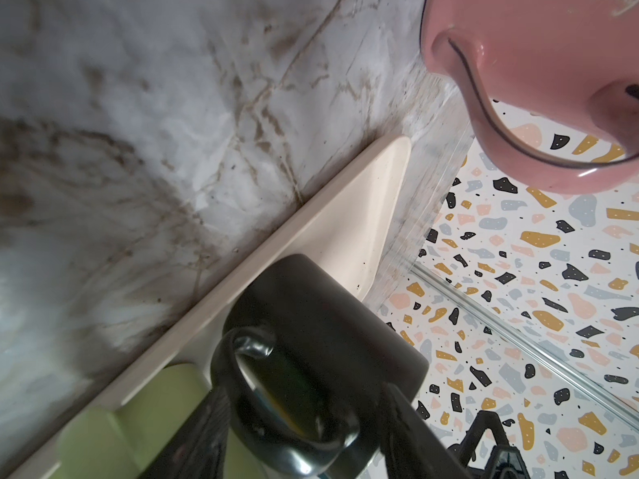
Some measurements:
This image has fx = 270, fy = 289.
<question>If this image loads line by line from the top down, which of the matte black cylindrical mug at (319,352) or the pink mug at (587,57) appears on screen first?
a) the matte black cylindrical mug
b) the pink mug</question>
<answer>b)</answer>
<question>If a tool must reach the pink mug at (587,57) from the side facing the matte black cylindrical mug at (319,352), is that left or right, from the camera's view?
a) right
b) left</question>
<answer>b)</answer>
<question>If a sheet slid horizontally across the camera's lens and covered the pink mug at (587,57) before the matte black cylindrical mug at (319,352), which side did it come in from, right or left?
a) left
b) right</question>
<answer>b)</answer>
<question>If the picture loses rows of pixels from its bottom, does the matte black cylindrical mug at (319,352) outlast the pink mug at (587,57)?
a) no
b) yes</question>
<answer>a)</answer>
